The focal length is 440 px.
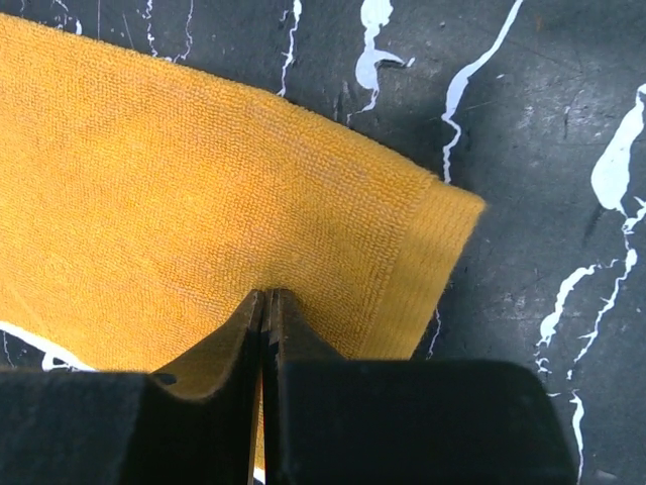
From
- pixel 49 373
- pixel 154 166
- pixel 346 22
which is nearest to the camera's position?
pixel 49 373

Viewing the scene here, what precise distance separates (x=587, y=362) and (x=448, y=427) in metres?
0.123

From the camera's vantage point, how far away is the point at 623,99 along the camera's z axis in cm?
11.3

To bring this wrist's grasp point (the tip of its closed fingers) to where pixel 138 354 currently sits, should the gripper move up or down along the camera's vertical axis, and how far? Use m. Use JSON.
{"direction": "down", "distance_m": 0.027}

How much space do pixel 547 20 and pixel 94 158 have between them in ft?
0.484

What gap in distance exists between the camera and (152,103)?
14.1 centimetres

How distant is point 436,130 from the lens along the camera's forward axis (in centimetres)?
12.6

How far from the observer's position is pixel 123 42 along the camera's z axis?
14.3cm

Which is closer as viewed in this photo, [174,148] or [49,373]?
[49,373]

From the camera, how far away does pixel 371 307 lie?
137 millimetres

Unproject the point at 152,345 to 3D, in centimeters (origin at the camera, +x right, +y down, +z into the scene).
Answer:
(-6.8, 4.1, 17.0)

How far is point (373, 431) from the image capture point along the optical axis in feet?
0.102

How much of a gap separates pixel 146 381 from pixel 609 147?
12.5cm

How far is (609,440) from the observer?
13.6 centimetres

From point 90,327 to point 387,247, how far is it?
131 millimetres

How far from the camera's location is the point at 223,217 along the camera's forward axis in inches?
5.73

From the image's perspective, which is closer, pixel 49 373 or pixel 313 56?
pixel 49 373

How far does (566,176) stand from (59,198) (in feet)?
0.569

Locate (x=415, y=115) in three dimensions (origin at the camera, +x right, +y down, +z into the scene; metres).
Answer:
(0.026, -0.036, 0.126)

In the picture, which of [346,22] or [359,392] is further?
[346,22]

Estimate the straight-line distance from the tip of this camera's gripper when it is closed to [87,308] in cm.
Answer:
8.3

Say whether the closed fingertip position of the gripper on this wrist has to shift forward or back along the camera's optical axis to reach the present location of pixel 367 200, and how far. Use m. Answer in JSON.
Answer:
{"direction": "back", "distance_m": 0.021}

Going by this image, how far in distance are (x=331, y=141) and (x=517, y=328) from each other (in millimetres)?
78

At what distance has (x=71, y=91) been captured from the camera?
0.148 m

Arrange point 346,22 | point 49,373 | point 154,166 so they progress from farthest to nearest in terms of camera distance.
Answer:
point 154,166 → point 346,22 → point 49,373

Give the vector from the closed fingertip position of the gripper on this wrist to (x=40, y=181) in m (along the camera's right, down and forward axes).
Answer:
(-0.092, -0.043, 0.016)

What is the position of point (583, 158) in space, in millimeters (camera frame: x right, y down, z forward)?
(68, -22, 119)
